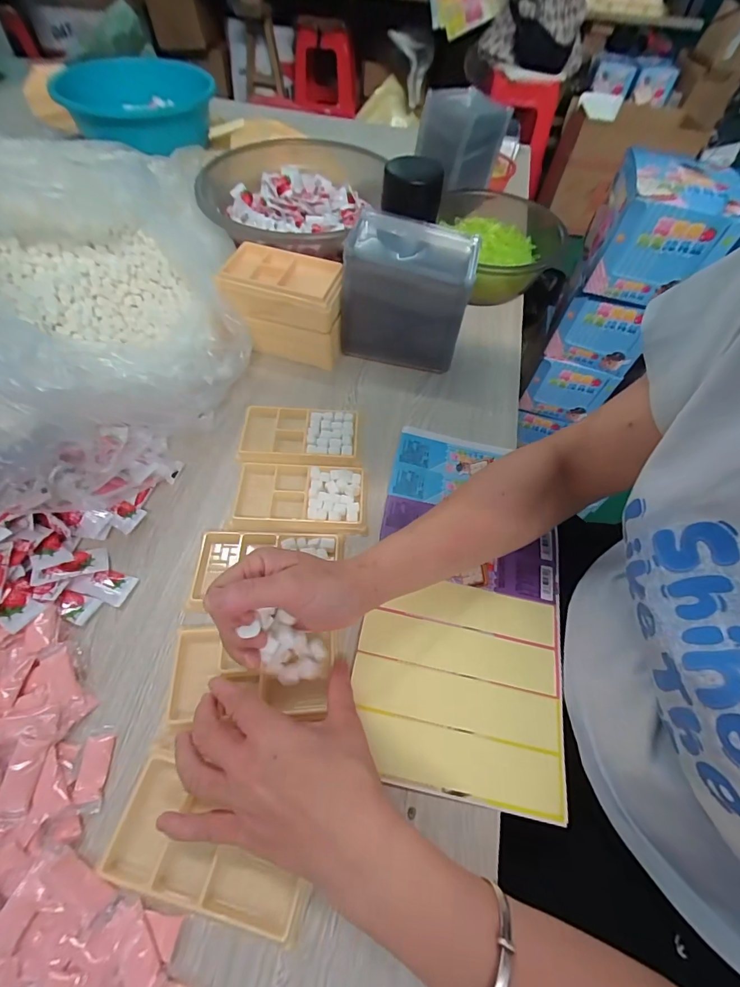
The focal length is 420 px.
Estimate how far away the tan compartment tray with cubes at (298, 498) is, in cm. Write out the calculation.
Endpoints: (236, 496), (364, 502)
Physical size ≈ 13.0 cm
Apparent size = √((364 − 236)² + (502 − 496)²) = 128 px
Depth = focal length × physical size / apparent size = 420 × 13.0 / 128 = 42.7 cm
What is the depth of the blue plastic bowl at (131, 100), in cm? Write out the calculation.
Endpoints: (47, 88), (209, 111)
Physical size ≈ 32.0 cm
Apparent size = √((209 − 47)² + (111 − 88)²) = 164 px
Depth = focal length × physical size / apparent size = 420 × 32.0 / 164 = 82.0 cm
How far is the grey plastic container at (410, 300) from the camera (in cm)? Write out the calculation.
Endpoints: (419, 222), (388, 364)
Physical size ≈ 17.4 cm
Apparent size = √((419 − 388)² + (364 − 222)²) = 145 px
Depth = focal length × physical size / apparent size = 420 × 17.4 / 145 = 50.4 cm
